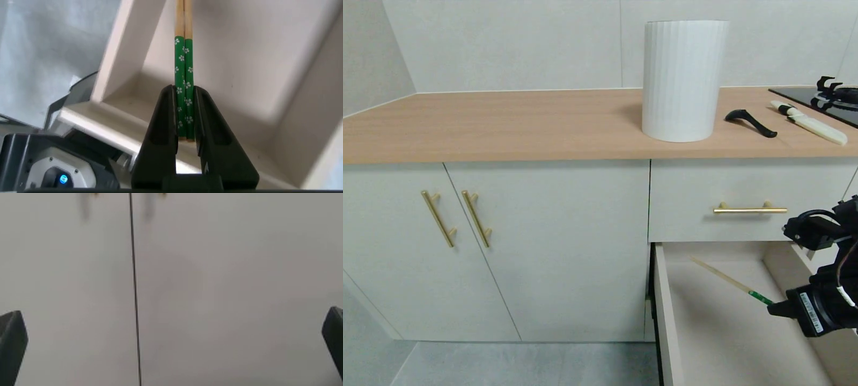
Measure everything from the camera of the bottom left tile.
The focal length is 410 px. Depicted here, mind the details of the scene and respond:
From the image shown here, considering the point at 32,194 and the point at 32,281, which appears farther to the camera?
the point at 32,281

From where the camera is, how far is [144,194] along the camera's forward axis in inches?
20.89

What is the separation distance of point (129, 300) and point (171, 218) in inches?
5.96

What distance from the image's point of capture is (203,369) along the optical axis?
721mm

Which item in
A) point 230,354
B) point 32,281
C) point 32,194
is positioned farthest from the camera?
point 230,354

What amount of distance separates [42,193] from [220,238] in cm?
24.4

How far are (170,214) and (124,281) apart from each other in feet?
0.41

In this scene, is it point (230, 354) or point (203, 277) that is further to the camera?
point (230, 354)

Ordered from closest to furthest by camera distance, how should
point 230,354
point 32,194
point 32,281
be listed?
point 32,194
point 32,281
point 230,354

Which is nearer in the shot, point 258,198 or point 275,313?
point 258,198

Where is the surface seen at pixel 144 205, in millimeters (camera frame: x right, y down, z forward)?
(-37, -108, 539)

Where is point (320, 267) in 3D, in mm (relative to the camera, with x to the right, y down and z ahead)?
(215, -29, 596)

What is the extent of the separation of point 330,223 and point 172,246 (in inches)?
8.38

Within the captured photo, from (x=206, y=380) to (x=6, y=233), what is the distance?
42.9 centimetres

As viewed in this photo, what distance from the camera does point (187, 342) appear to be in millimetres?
679

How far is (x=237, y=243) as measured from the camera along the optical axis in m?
0.57

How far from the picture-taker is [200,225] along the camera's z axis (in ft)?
1.82

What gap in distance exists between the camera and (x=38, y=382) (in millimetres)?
737

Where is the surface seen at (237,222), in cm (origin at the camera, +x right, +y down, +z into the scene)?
(8.7, -8.8, 55.3)

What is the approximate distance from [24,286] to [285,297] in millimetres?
405

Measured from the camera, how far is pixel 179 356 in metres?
0.70

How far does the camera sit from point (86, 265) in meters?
0.59

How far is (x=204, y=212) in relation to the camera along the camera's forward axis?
1.787 ft
